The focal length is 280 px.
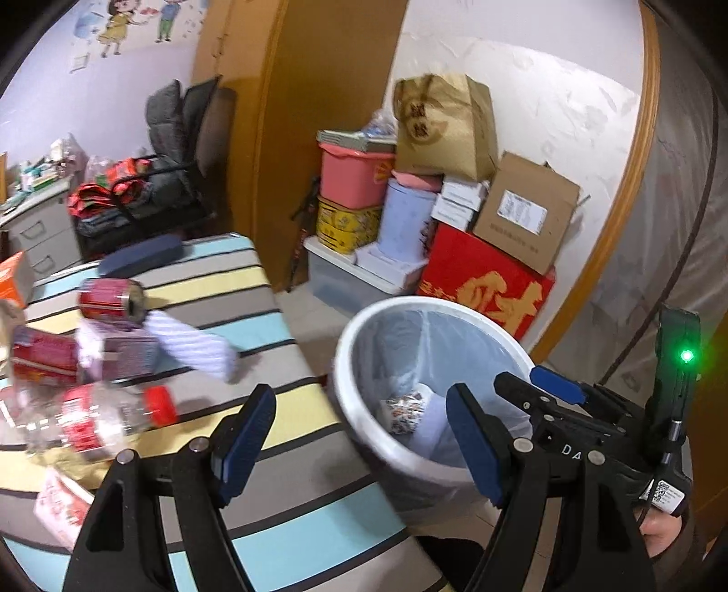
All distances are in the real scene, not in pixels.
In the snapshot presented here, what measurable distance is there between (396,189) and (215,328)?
72.1 cm

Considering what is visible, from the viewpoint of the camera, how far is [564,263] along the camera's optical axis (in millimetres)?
701

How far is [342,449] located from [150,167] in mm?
1017

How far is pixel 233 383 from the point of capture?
0.221m

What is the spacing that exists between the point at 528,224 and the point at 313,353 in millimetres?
760

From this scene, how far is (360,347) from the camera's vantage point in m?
0.308

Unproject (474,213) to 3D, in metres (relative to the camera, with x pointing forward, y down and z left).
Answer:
(0.695, -0.278, -0.317)

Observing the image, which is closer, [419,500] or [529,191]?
[419,500]

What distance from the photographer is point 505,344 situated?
322 millimetres

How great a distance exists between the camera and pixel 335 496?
166 mm

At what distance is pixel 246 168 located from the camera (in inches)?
28.75

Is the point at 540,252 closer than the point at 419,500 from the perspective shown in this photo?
No

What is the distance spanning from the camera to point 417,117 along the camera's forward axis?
1.982 ft

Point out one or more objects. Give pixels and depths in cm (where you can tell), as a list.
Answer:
- bed [291,437]: 19.6 cm
- bottle [100,419]

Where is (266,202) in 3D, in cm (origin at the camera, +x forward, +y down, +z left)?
(82.1, -35.9, 30.1)

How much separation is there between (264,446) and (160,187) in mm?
828

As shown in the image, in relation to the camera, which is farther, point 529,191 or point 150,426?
point 529,191

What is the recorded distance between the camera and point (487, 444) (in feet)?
0.238
